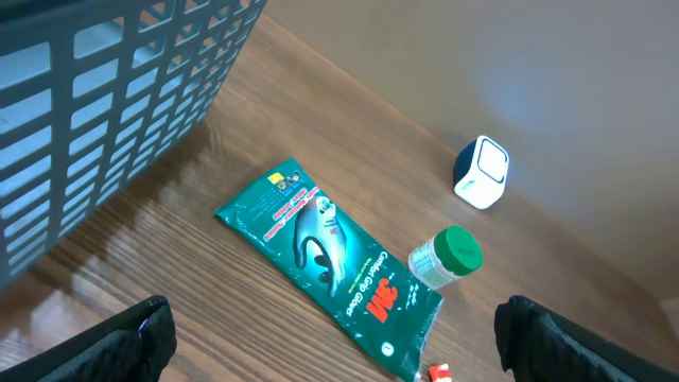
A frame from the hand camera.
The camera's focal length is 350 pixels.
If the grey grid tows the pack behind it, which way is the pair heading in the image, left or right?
Left
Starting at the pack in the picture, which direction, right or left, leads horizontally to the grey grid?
Left
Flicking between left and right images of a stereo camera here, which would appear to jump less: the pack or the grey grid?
The pack
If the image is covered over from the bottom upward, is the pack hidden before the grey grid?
Yes
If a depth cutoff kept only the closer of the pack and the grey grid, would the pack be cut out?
Yes
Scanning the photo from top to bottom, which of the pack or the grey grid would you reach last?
The pack
